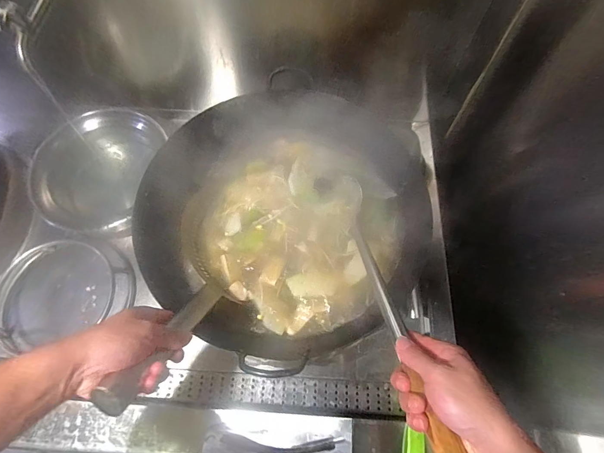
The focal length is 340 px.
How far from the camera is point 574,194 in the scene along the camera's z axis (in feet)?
2.394

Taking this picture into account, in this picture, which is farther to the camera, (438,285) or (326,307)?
(438,285)

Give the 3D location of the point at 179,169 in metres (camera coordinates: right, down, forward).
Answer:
(-0.214, -0.100, 0.596)

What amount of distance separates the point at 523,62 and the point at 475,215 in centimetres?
35.7

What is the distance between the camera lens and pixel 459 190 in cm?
90.8

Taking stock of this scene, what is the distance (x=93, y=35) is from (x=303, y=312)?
32.45 inches

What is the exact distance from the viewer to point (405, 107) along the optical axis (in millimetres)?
857

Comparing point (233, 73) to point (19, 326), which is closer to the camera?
point (19, 326)

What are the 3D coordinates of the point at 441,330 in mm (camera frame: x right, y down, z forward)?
(269, 202, 663)

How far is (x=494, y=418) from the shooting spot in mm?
304

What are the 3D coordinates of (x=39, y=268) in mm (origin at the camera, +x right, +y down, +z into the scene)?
(-554, 89, 719)

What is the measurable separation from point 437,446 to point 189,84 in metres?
0.978

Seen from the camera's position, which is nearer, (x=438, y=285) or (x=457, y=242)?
(x=438, y=285)

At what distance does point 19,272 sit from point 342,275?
660mm

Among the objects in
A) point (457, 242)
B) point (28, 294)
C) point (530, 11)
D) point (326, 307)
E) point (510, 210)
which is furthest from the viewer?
point (457, 242)

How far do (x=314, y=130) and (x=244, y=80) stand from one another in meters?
0.393

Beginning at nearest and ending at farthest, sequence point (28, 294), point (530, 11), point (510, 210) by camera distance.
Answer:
1. point (530, 11)
2. point (28, 294)
3. point (510, 210)

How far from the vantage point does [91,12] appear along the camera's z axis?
0.779 metres

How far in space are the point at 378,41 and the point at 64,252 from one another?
0.863 meters

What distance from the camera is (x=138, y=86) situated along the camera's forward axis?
0.920 metres

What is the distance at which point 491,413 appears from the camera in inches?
12.07

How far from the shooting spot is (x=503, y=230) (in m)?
0.827

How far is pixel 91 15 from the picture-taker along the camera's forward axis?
0.785 meters
